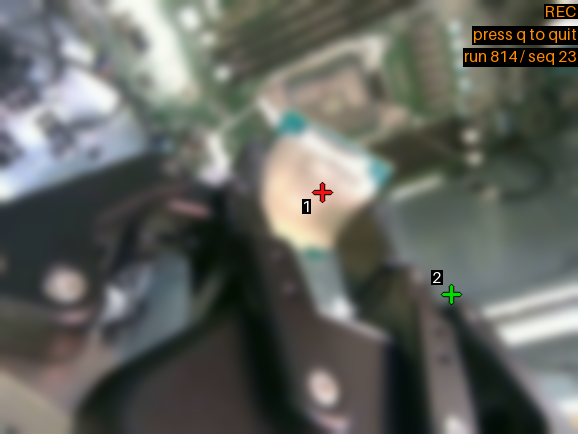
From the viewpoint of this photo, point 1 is 146 millimetres away.
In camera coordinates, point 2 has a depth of 242 millimetres.
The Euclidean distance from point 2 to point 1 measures 142 millimetres.
